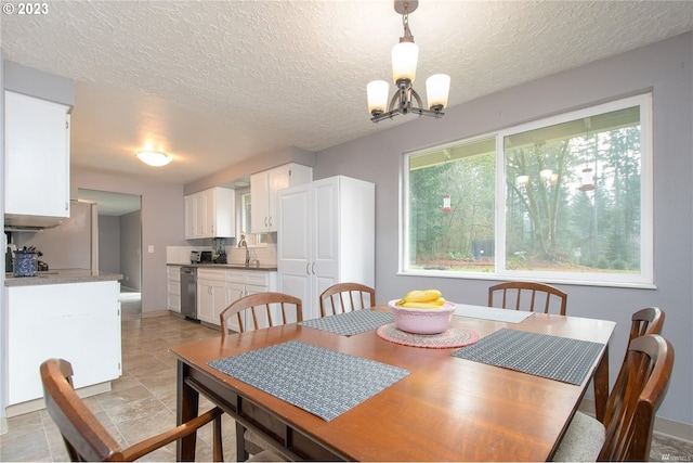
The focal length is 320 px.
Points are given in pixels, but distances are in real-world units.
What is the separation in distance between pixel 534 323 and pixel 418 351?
0.76m

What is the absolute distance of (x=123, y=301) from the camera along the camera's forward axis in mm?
7090

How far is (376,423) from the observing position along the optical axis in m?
0.68

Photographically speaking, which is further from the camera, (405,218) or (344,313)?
(405,218)

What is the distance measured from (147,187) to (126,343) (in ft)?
9.32

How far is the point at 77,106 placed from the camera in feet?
9.01

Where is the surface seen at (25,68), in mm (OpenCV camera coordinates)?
(-2157, -1091, 2162)

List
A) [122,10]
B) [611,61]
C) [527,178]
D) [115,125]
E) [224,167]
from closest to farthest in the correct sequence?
[122,10], [611,61], [527,178], [115,125], [224,167]

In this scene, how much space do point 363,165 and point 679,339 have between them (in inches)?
111

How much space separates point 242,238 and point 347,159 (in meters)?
2.39

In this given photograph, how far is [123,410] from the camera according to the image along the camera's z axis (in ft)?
7.32

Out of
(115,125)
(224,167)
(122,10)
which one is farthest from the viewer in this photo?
(224,167)

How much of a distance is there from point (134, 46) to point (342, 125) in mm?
1826

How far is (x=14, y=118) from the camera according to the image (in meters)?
2.15

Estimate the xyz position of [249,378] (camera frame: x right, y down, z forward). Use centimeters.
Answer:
(-27, 41, 90)

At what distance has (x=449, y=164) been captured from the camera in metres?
3.06

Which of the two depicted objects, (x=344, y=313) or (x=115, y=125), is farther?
(x=115, y=125)

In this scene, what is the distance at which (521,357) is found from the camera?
1067 millimetres

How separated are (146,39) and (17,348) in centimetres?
216

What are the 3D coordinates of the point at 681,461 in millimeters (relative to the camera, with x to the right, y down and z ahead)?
(1754, 1202, 1685)

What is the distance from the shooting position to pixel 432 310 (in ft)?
4.09

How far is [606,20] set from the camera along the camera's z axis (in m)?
1.77

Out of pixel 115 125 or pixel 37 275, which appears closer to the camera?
pixel 37 275
